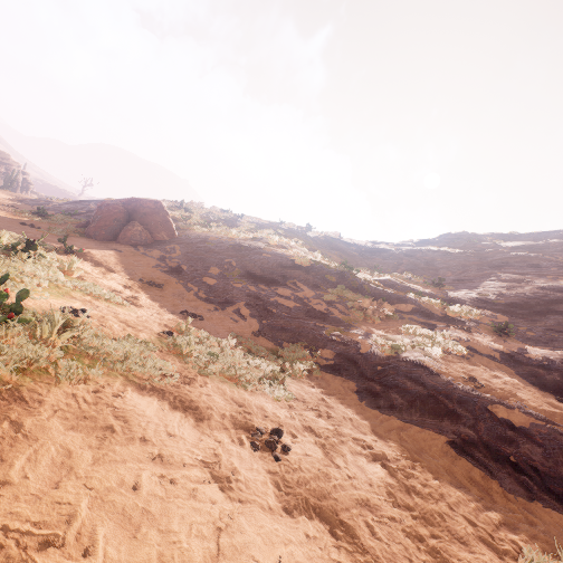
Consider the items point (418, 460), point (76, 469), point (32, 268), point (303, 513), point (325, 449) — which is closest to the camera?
point (76, 469)

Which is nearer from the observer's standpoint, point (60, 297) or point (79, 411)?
point (79, 411)

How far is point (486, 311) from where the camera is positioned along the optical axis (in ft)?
43.5

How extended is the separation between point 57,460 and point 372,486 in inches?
119

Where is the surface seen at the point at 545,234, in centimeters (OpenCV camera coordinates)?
(2469, -439, 3312)

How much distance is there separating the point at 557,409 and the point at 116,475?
7687 mm

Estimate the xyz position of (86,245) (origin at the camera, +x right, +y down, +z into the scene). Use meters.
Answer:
(-7.35, -1.35, 13.64)

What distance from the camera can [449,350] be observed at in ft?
29.2

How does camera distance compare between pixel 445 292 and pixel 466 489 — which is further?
pixel 445 292

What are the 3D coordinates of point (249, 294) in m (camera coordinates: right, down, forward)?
(-1.03, 0.44, 11.64)

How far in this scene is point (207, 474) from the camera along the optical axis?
2.72m

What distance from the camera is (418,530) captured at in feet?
10.7

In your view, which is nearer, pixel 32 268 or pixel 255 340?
pixel 32 268

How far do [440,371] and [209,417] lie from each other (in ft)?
17.2

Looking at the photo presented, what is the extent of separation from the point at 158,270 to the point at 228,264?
280 centimetres

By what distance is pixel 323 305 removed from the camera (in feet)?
37.2

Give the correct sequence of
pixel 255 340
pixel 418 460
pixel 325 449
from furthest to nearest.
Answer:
pixel 255 340 → pixel 418 460 → pixel 325 449

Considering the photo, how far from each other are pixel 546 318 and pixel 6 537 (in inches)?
594

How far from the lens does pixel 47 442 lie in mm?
2310

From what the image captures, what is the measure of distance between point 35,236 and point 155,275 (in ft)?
14.2

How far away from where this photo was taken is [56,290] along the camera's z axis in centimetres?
648

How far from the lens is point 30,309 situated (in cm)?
448

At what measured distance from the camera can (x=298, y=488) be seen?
3.16 m
